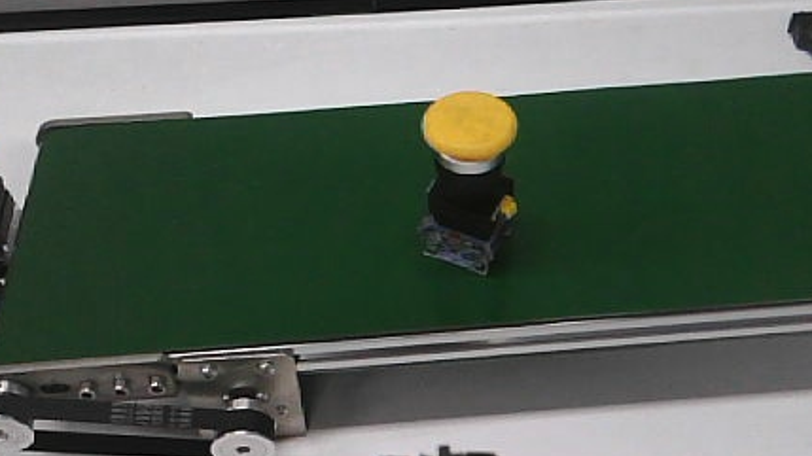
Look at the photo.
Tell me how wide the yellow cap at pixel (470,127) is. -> 36 mm
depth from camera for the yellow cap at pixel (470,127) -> 363 mm
